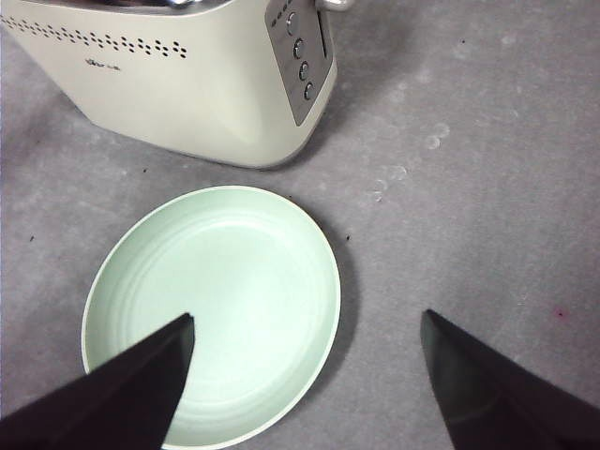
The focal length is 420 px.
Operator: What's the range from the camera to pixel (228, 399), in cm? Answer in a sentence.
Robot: I'd estimate 30.4 cm.
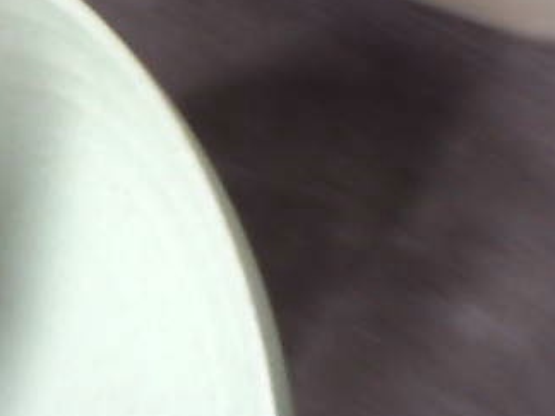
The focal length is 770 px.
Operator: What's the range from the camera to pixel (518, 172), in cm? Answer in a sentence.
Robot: I'd estimate 21.3 cm.
